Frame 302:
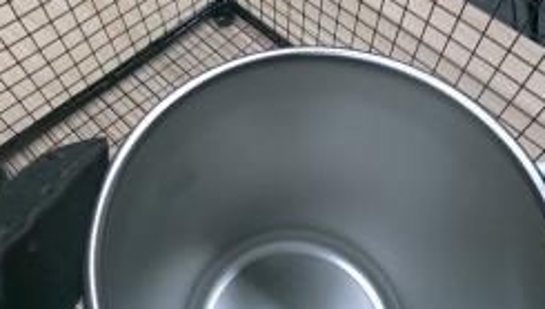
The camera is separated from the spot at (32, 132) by 11.5 inches.
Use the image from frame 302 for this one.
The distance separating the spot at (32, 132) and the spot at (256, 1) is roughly 6.8 inches.
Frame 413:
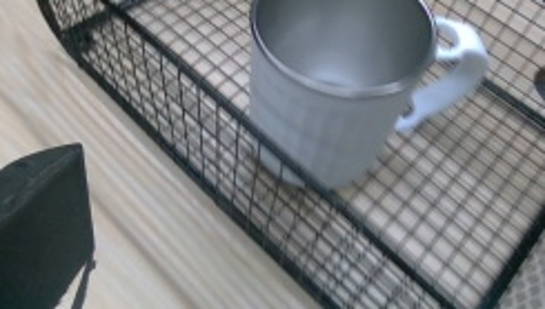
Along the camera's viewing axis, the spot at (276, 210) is 11.2 inches out.
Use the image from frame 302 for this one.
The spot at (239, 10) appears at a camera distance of 13.2 inches.
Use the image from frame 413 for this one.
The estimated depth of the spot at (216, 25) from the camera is 14.2 inches.
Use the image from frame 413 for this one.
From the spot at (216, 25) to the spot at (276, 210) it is 6.1 inches.
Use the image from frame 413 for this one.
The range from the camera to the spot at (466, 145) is 12.6 inches.
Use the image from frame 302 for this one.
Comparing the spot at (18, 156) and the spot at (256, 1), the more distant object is the spot at (256, 1).
